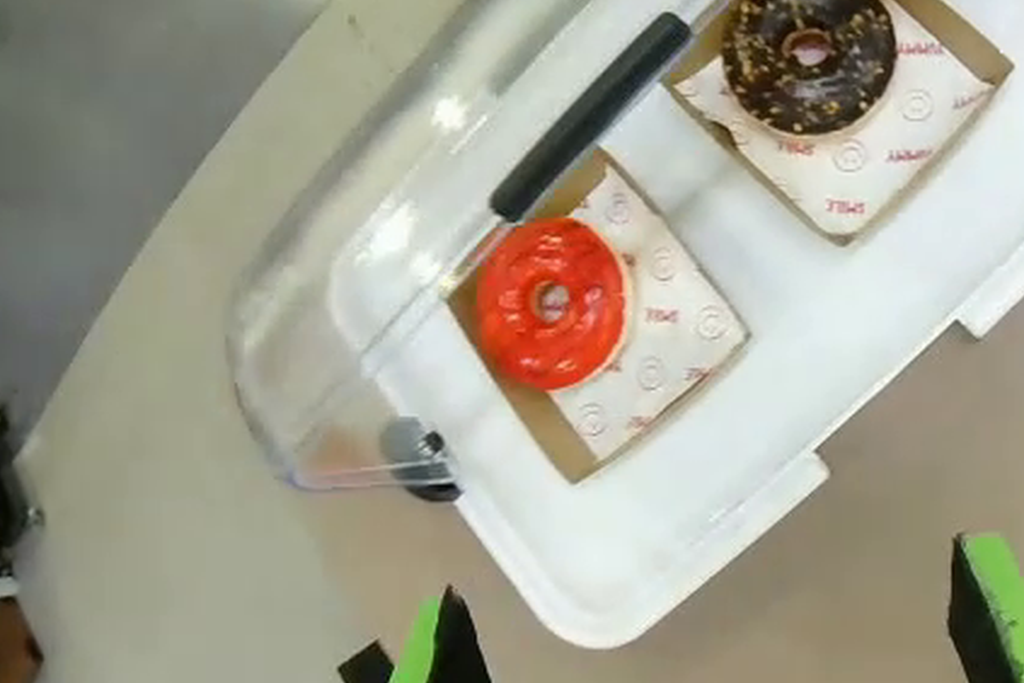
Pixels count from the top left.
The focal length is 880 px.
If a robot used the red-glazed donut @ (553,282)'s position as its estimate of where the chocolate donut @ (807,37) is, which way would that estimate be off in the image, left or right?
left

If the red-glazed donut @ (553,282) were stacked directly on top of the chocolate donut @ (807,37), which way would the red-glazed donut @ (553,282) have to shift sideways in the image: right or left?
right

